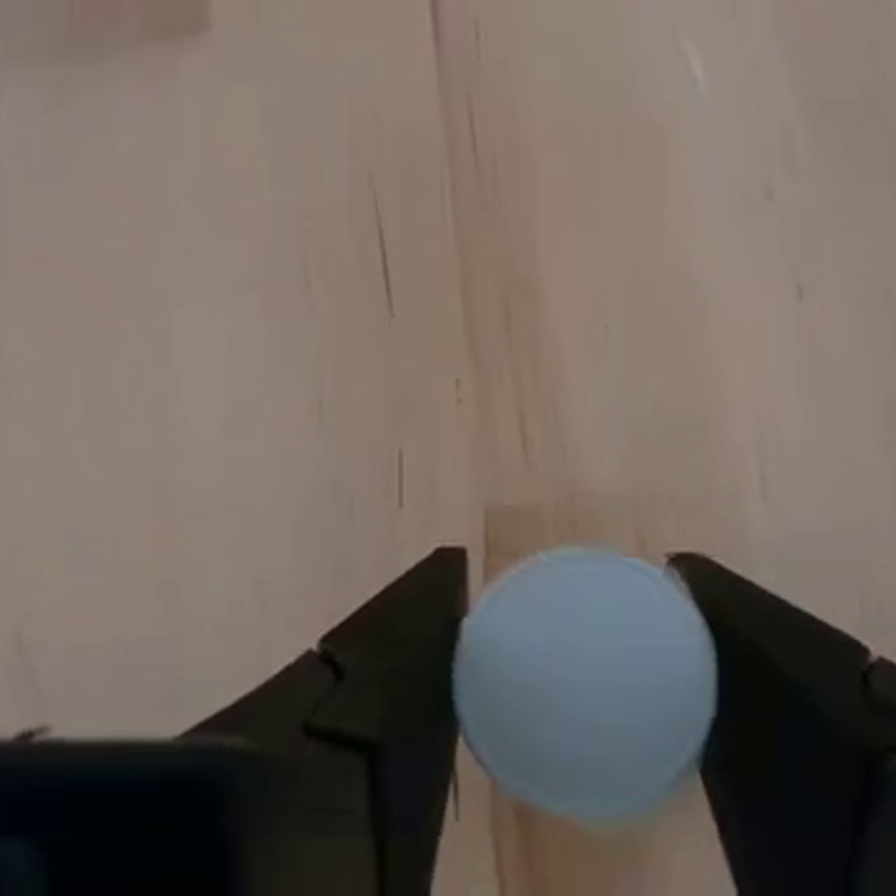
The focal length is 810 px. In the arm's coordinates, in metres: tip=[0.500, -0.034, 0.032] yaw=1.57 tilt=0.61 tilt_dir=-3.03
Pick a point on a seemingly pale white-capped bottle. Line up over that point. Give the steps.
Seemingly pale white-capped bottle: at (583, 690)
Spot straight below the gripper: (583, 596)
Offset right in the picture ≈ -0.001 m
Offset up in the picture ≈ -0.011 m
Picture right, in the arm's axes = (cos(yaw), sin(yaw)) = (cos(1.57), sin(1.57)) = (0.001, 1.000)
Picture up, in the arm's axes = (-sin(yaw), cos(yaw)) = (-1.000, 0.001)
Move = offset right * picture right + offset up * picture up = -0.001 * (0.001, 1.000) + (-0.011) * (-1.000, 0.001) = (0.011, -0.001) m
New position = tip + move = (0.500, -0.034) + (0.011, -0.001) = (0.511, -0.035) m
Length of the move = sqrt(0.011^2 + (-0.001)^2) = 0.011 m
Already lined up (within 0.02 m)? 0.011 < 0.02, so yes
